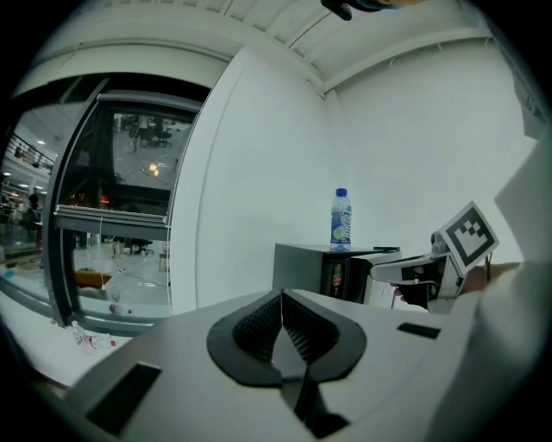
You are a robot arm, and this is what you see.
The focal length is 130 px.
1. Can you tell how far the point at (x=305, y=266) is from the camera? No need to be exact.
360 millimetres
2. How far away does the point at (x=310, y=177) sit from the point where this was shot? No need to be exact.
807 millimetres
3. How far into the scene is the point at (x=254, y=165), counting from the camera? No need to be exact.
591 millimetres
